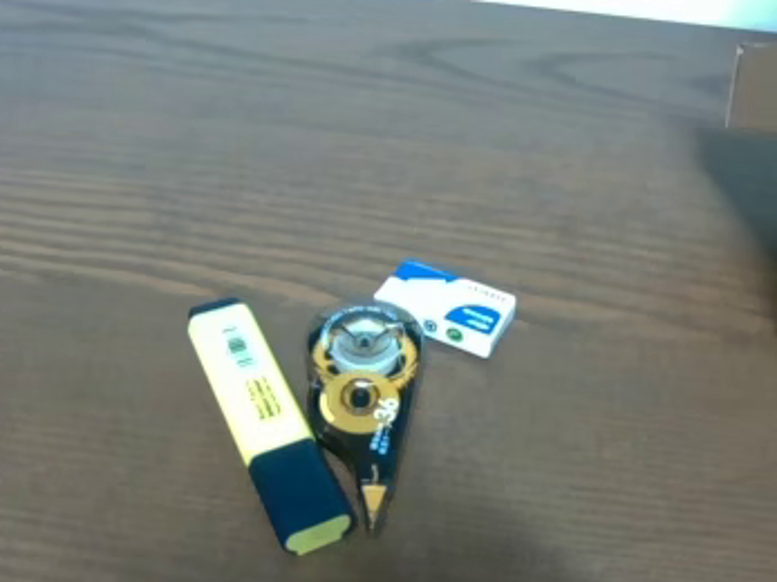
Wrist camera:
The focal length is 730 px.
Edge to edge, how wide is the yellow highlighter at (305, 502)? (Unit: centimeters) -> 2.4
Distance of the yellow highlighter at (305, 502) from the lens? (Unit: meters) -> 0.235
